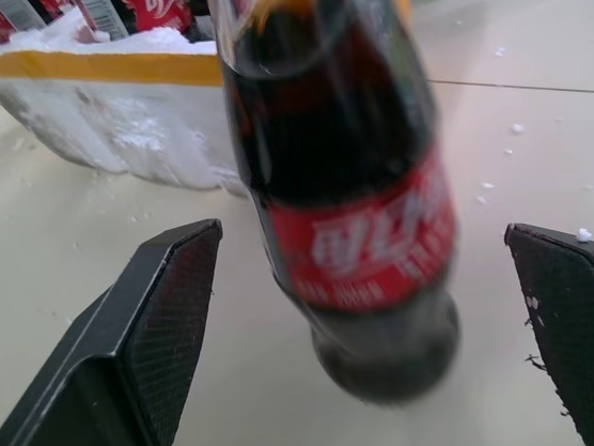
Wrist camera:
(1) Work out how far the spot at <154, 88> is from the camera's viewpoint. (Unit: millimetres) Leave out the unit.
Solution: 200
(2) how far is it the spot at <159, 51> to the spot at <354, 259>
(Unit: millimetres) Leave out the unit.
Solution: 144
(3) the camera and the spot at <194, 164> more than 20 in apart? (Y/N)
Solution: N
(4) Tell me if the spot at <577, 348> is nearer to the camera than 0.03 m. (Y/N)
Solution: N
